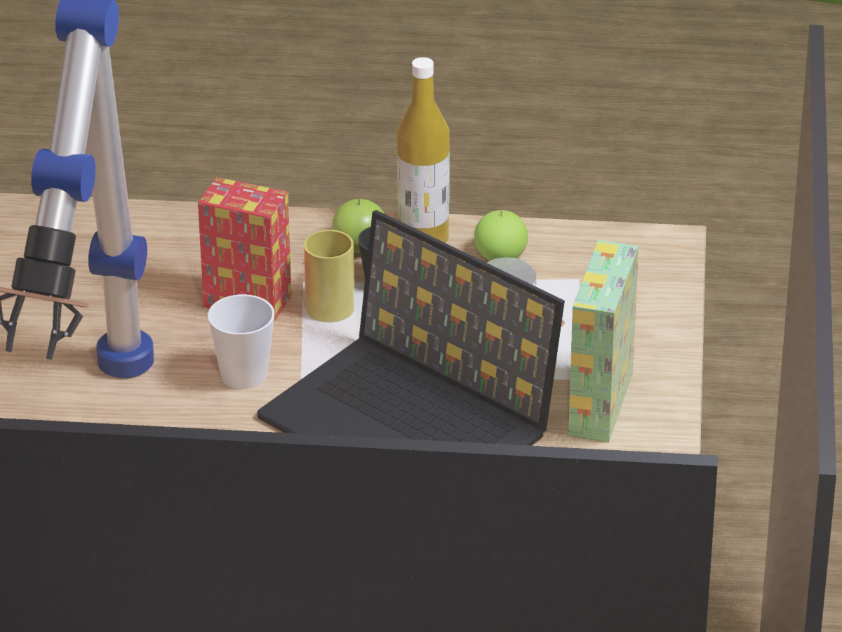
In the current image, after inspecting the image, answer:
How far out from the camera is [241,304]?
171.73 inches

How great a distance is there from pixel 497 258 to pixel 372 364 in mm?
299

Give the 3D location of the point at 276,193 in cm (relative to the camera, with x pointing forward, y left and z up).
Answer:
(441.9, 20.3, 17.2)

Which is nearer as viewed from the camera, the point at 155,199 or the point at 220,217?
the point at 220,217

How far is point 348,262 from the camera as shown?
443.5 centimetres

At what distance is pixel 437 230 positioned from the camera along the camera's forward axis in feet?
15.120

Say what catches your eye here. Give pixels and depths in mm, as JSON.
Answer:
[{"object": "box", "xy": [603, 340], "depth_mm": 4162}, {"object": "mug", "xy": [329, 276], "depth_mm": 4432}]

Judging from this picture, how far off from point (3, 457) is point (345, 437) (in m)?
0.414

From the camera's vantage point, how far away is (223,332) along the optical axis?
4.290m

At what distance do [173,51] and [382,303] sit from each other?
2.405m

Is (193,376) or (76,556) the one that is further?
(193,376)

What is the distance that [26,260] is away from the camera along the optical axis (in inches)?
155.27

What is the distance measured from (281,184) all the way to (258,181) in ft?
0.152

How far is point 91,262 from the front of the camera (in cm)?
427.8

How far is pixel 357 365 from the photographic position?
438.1 cm

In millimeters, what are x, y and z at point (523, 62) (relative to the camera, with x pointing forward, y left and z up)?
(6634, -217, 535)

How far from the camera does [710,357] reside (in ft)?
19.066
